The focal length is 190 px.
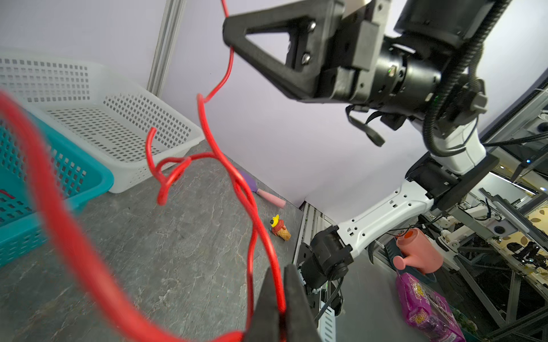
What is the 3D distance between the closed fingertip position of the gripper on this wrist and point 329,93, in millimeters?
117

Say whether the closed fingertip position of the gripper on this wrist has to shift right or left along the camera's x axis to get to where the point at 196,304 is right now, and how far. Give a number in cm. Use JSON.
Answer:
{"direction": "left", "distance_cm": 13.3}

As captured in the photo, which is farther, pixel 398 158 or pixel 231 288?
pixel 398 158

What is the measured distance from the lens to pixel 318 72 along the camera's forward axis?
0.486 ft

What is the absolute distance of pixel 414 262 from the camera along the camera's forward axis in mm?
687

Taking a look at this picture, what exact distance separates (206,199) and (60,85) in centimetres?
41.5

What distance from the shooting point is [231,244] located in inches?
17.30

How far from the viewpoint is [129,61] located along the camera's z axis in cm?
62.7

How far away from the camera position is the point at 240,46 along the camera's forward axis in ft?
0.467

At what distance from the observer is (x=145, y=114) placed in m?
0.532

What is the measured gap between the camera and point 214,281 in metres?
0.360

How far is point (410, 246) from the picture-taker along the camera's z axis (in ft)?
2.323

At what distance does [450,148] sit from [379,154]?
1.192 ft

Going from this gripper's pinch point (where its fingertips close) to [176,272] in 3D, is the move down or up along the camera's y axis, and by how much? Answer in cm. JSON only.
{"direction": "down", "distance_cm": 12.0}

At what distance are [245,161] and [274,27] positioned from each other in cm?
62.7

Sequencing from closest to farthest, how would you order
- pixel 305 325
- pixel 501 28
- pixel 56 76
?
pixel 305 325
pixel 56 76
pixel 501 28

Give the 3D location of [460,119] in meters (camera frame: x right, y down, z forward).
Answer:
(0.192, -0.048, 0.201)

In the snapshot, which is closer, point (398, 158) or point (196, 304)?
point (196, 304)

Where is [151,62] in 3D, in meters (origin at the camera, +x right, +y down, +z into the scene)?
(-0.458, -0.361, 0.698)

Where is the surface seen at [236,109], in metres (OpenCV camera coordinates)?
(-0.151, -0.204, 0.707)

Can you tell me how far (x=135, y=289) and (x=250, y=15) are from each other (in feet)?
1.211

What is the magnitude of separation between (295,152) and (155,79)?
0.592 m

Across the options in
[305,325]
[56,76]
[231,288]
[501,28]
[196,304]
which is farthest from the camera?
[501,28]

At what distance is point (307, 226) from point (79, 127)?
65.4 cm

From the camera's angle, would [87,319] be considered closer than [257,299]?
No

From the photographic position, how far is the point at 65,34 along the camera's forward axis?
1.510 feet

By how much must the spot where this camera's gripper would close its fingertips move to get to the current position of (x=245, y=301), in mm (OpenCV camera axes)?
(-60, 183, 269)
